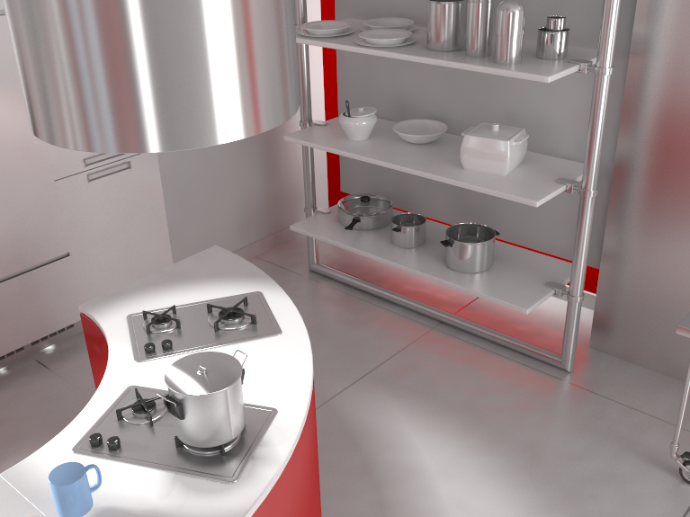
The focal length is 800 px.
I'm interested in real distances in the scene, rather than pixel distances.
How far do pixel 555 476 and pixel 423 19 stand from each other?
7.51ft

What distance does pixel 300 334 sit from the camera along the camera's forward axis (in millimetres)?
2477

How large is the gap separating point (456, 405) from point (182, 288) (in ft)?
4.73

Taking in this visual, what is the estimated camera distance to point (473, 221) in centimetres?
426

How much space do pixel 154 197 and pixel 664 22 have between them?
261 centimetres

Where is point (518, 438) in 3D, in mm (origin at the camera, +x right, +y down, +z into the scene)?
(733, 760, 3351)

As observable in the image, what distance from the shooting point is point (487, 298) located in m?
3.62

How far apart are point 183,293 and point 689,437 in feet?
7.15

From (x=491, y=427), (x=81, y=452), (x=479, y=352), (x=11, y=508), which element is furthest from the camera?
(x=479, y=352)

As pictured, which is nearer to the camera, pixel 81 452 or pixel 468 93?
pixel 81 452

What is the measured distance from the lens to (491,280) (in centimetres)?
375

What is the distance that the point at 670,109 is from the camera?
3.29 meters

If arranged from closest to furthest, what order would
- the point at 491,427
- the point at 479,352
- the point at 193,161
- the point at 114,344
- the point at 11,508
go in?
the point at 11,508
the point at 114,344
the point at 491,427
the point at 479,352
the point at 193,161

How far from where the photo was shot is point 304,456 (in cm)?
213

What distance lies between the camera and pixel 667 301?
359 cm

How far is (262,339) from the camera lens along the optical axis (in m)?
2.46

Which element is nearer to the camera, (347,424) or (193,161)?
(347,424)

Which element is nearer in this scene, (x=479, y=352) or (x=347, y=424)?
(x=347, y=424)

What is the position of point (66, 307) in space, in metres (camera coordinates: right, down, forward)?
(-1.42, 0.25, 4.06)

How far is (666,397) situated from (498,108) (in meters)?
1.56

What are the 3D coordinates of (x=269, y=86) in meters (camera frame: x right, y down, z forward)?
(-0.17, -0.38, 1.77)

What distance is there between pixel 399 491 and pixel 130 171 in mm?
2170

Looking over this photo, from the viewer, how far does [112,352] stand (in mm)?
2413
